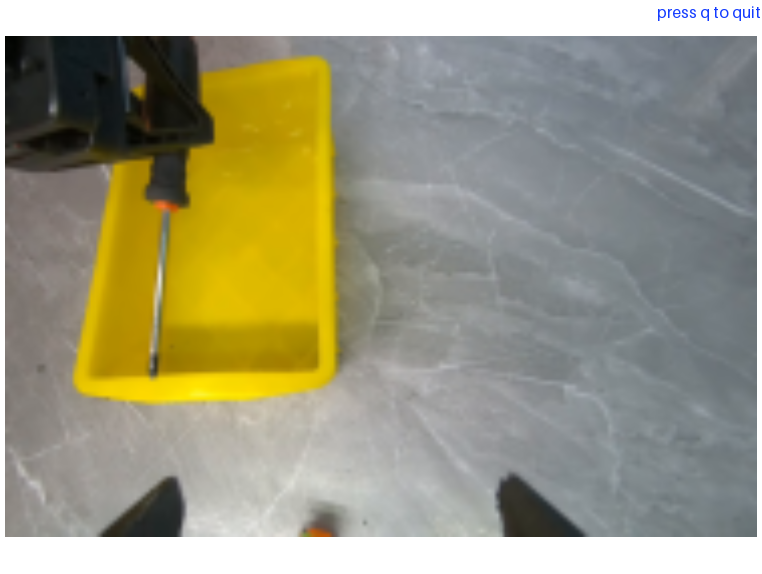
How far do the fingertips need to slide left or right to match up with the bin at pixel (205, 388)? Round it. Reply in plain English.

From here, 9cm left.

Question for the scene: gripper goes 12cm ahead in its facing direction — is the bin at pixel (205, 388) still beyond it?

No

